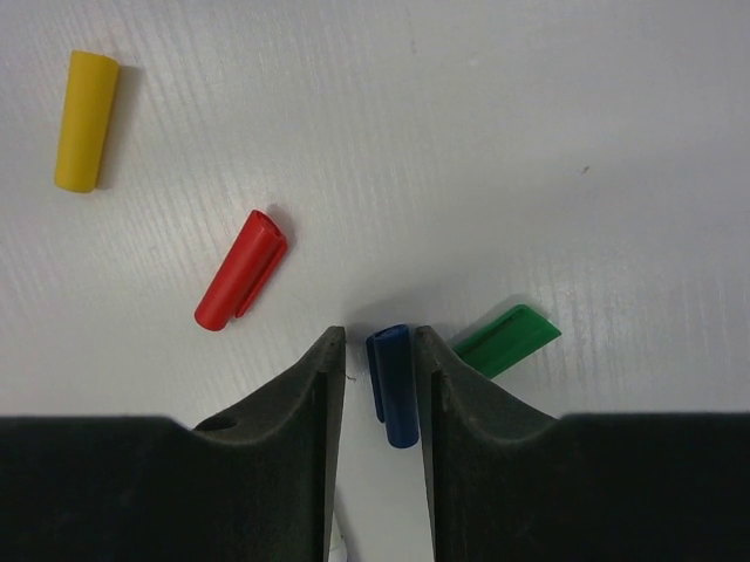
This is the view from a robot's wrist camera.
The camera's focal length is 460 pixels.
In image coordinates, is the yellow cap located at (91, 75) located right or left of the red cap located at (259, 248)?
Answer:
Left
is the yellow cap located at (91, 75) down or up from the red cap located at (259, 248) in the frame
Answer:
Up
